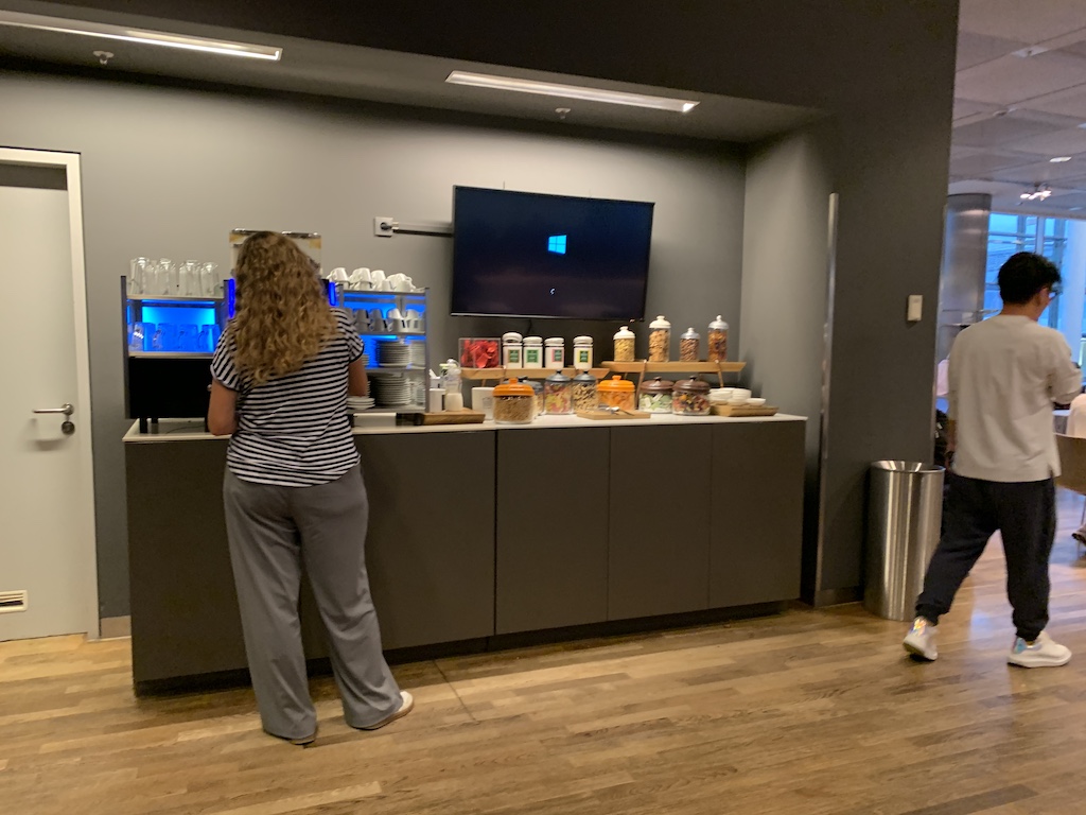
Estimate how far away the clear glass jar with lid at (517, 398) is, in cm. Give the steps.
Edges: (515, 378), (514, 424)
Actual size ≈ 18.9 cm
Apparent size = √((515 - 514)² + (424 - 378)²) = 46 px
Focal length ≈ 790 px
Distance from the camera = focal length · actual size / apparent size = 790 · 18.9 / 46 = 324.6 cm
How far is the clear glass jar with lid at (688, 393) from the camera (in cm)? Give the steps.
Edges: (693, 376), (693, 415)
Actual size ≈ 17.8 cm
Apparent size = 415 - 376 = 39 px
Distance from the camera = focal length · actual size / apparent size = 790 · 17.8 / 39 = 360.6 cm
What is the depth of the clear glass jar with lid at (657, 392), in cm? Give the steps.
Edges: (656, 377), (656, 413)
Actual size ≈ 17.1 cm
Apparent size = 413 - 377 = 36 px
Distance from the camera = focal length · actual size / apparent size = 790 · 17.1 / 36 = 375.3 cm
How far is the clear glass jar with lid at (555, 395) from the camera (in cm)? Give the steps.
Edges: (557, 371), (557, 414)
Actual size ≈ 19.5 cm
Apparent size = 414 - 371 = 43 px
Distance from the camera = focal length · actual size / apparent size = 790 · 19.5 / 43 = 358.3 cm
